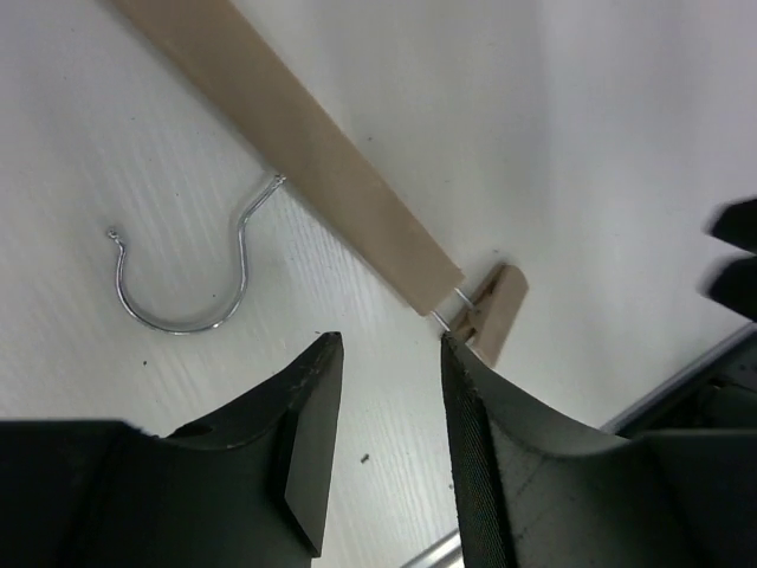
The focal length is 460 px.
Could you estimate how far the silver hook near (133, 308) is from the camera, in centimetres? A rough figure will do.
=> About 17 cm.
How far is the silver hook near (133, 308) laterally from where the fingertips are, in centimetres? A rough figure will do.
=> Looks like 9 cm left.
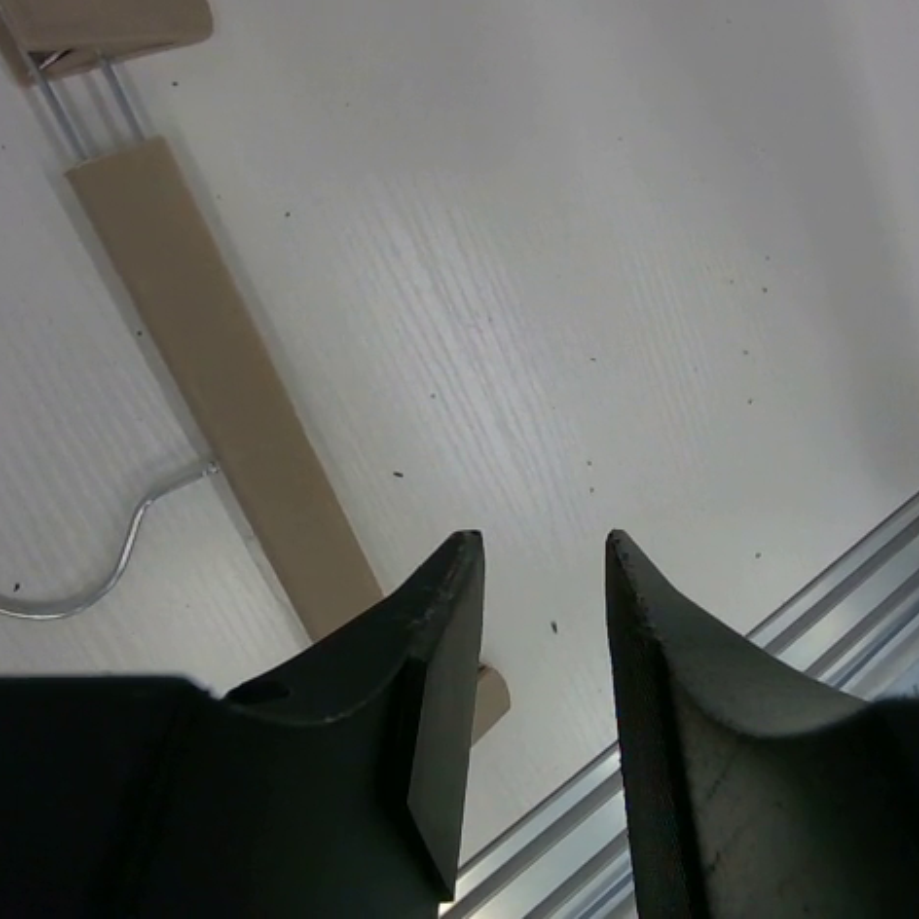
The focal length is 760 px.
Could you estimate how far the silver hook near (24, 608) is from the camera, in centimetres? A rough figure will do.
=> About 22 cm.
How far is the silver hook near (24, 608) laterally from where the fingertips are, in centimetres? A rough figure will do.
=> Looks like 15 cm left.
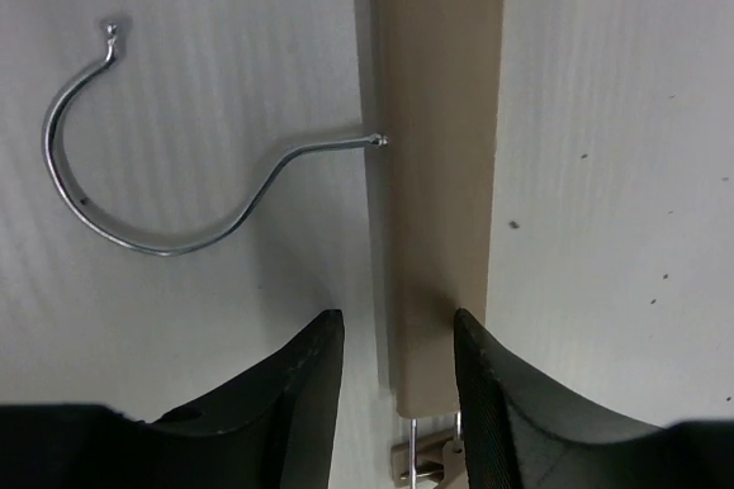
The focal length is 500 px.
Could you estimate how far the silver hook near (93, 217) is from the camera, in centimetres? A rough figure will do.
=> About 12 cm.
How far is the silver hook near (93, 217) laterally from where the fingertips are, in centimetres? A rough figure will do.
=> Looks like 7 cm left.
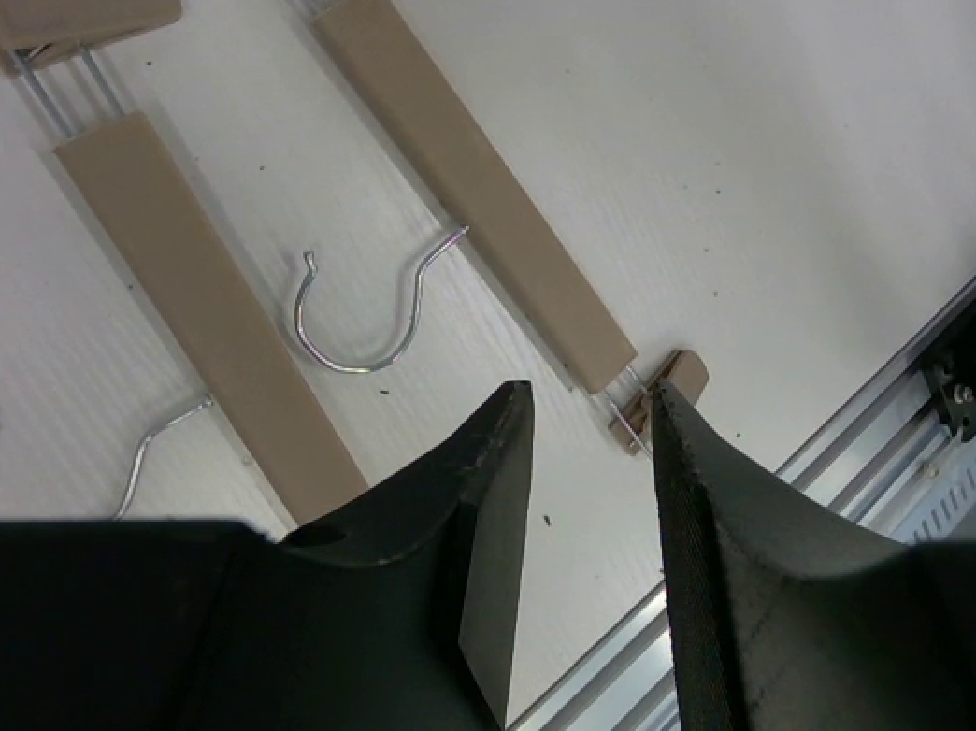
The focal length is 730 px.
Could you estimate how far the silver hook near (307, 257) is from the camera, in centimetres? A rough figure will do.
=> About 27 cm.
How far is the silver hook near (307, 257) laterally from where the fingertips are, in centimetres? A rough figure will do.
=> Looks like 10 cm left.
